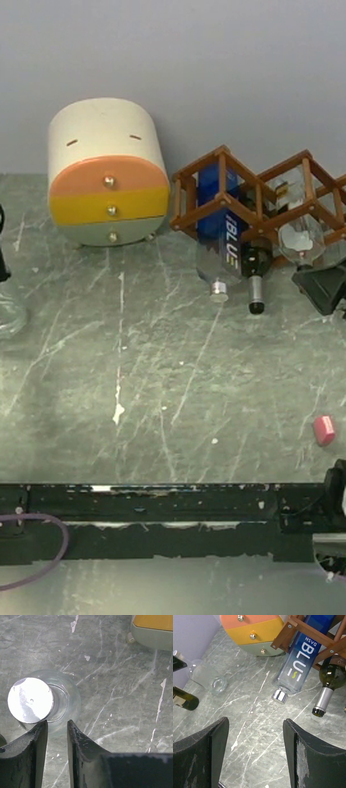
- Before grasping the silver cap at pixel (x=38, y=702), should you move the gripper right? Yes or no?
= No
